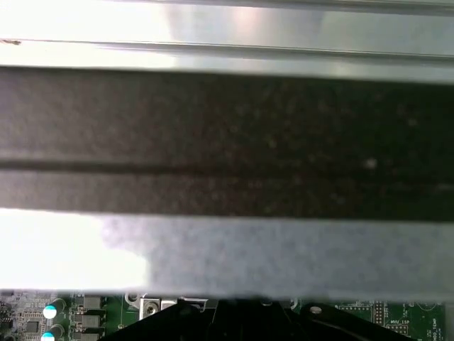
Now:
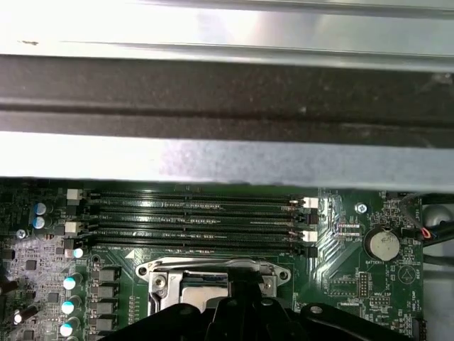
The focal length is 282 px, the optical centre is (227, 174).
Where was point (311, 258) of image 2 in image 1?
hidden
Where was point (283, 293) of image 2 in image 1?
hidden
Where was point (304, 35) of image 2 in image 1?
[311, 34]
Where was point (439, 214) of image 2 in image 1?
out of view
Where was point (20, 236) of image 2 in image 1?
out of view
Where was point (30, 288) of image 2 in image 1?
[5, 316]
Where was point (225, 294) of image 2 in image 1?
hidden
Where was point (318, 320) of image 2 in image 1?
on the gripper
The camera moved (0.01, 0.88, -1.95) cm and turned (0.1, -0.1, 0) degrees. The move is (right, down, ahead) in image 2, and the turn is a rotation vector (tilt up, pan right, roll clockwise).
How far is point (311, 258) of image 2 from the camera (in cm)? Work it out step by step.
Same point in image 1: hidden, so can't triangulate
Depth by eye ≈ 19.1 cm
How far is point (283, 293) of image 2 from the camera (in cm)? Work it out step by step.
Same point in image 1: hidden, so can't triangulate
Depth by eye ≈ 18.7 cm
